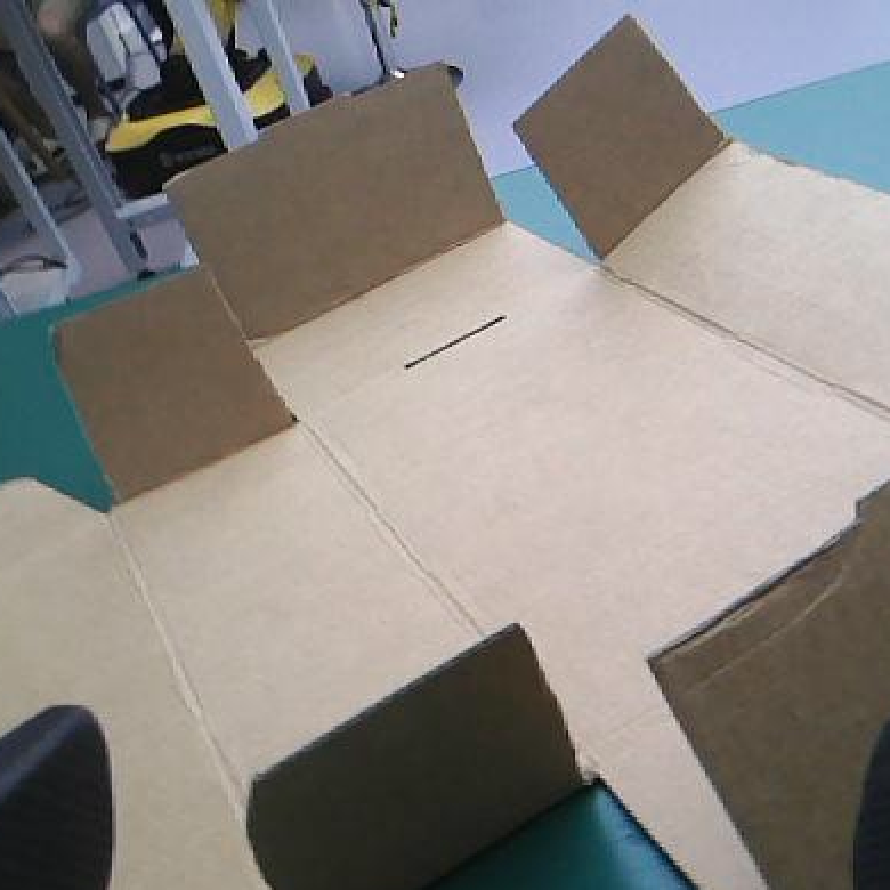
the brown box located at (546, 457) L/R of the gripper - right
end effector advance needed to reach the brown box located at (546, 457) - 13.5 inches
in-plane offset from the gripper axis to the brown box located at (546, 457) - right: 1.1 inches, then down: 3.1 inches
